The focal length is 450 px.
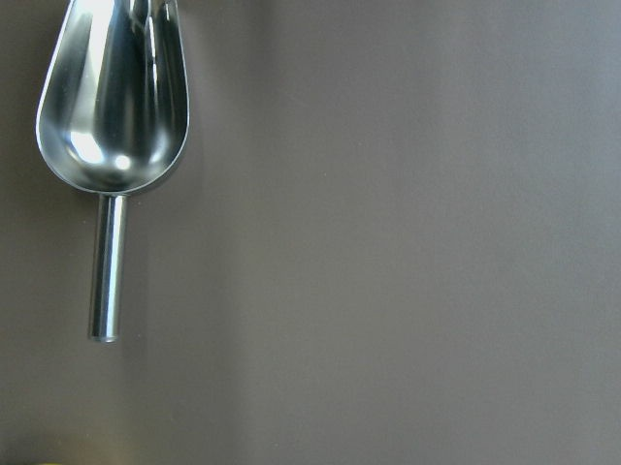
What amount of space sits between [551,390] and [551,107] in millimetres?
215

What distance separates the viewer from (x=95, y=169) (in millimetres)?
294

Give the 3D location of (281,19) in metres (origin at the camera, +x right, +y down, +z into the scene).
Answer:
(-0.021, -0.149, 0.316)

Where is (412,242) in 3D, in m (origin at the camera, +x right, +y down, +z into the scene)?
(0.075, 0.009, 0.333)

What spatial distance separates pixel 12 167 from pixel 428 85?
0.31m

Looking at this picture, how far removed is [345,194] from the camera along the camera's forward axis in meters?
0.33

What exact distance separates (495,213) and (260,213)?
0.17m

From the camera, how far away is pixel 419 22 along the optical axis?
317 mm

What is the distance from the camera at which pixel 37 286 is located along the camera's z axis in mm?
334

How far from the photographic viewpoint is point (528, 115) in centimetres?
32.5

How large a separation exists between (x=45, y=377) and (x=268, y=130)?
0.830ft

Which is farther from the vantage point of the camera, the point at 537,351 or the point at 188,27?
the point at 537,351

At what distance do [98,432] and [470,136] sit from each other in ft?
1.18

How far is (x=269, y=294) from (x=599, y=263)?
0.25 meters

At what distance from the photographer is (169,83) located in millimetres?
306

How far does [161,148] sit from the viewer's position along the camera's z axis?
0.30 m

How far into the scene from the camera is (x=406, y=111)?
323 millimetres

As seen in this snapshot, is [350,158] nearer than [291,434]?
Yes

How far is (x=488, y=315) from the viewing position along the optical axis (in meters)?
0.34

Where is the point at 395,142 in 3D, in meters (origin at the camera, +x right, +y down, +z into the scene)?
(0.061, -0.064, 0.326)
